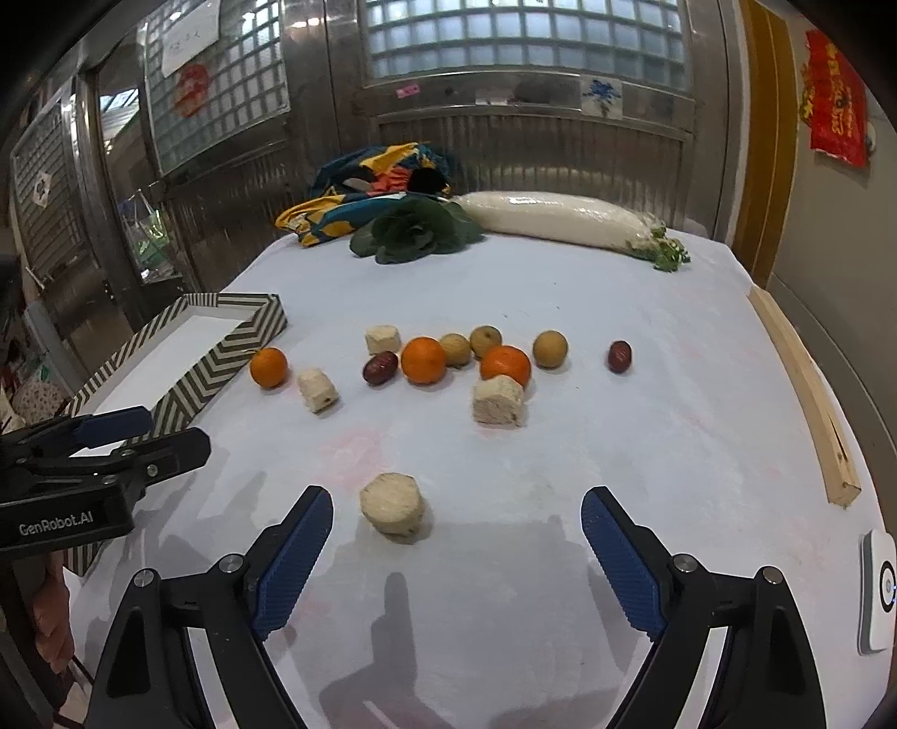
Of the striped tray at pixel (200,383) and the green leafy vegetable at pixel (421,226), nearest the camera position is the striped tray.
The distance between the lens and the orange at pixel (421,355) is 22.8 centimetres.
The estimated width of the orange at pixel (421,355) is 3.1 centimetres.
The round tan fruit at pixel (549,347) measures 2.6 centimetres across.
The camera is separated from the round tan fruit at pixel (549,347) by 23.4 centimetres.
